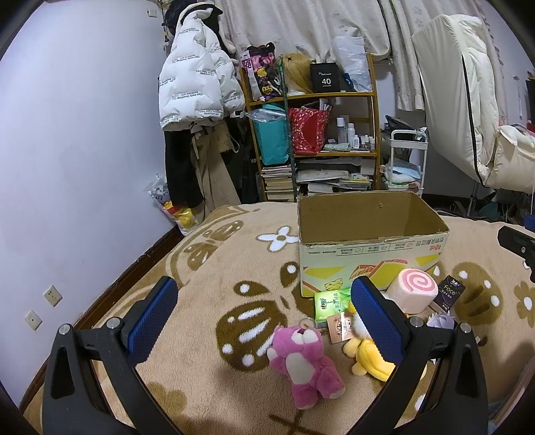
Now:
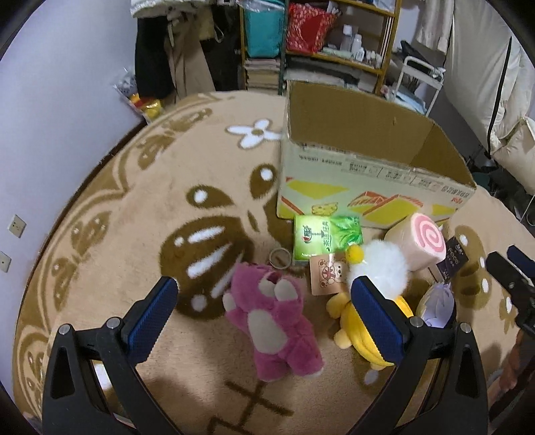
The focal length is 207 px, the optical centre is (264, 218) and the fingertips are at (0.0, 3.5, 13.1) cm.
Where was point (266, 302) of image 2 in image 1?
[298, 347]
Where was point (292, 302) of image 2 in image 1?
[315, 342]
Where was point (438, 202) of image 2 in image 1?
[419, 255]
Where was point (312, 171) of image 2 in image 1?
[319, 260]
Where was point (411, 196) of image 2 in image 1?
[394, 258]
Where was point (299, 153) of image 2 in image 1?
[307, 250]
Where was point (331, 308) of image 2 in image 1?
[347, 349]
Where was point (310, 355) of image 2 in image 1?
[332, 378]
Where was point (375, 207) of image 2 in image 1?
[370, 275]
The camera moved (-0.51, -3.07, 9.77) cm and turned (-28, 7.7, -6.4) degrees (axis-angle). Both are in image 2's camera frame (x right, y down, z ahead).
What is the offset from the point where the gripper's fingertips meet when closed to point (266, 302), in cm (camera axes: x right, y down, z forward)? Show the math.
Match in image 1: (298, 347)
Lens distortion: too large to triangulate
Estimated depth: about 15.8 cm
Right of the camera: about 0.2 cm
Down from the camera: about 6.8 cm
Offset = (right, down, depth) - fingertips = (0.2, 6.8, 15.8) - (0.0, 3.5, 13.1) = (0.2, 3.3, 2.7) cm
Between the fingers? no
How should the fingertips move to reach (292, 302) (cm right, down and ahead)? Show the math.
Match in image 1: (315, 342)
Lens distortion: too large to triangulate
Estimated depth: about 15.0 cm
Right of the camera: about 2.2 cm
Down from the camera: about 6.5 cm
Offset = (right, down, depth) - fingertips = (2.2, 6.5, 15.0) - (0.0, 3.5, 13.1) = (2.2, 3.0, 1.9) cm
Between the fingers? no
